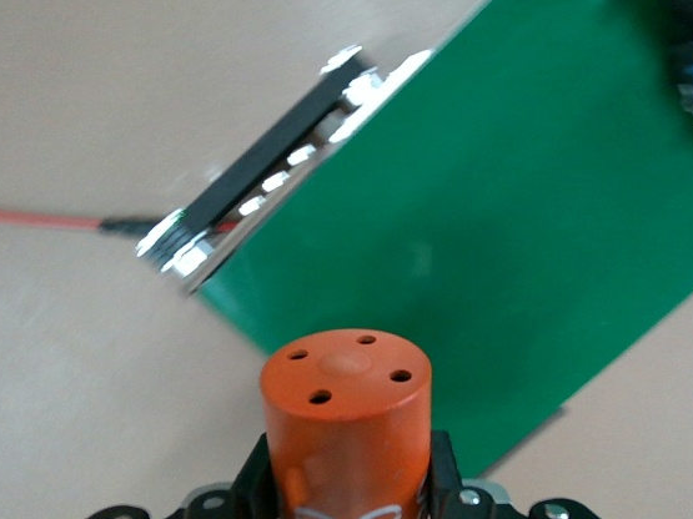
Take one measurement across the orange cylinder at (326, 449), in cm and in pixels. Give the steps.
Actual span ≈ 4.1 cm
Edges: (270, 449), (428, 449)
Span in the image = 428 − 270 = 158 px
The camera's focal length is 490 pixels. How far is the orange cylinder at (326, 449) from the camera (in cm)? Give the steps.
Distance from the camera = focal length × actual span ÷ span in the image = 490 × 4.1 ÷ 158 = 12.7 cm
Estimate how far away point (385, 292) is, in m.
0.201
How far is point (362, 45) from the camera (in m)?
0.240
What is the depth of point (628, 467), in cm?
31.2
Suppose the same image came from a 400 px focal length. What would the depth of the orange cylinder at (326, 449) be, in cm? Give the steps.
Distance from the camera = focal length × actual span ÷ span in the image = 400 × 4.1 ÷ 158 = 10.4 cm
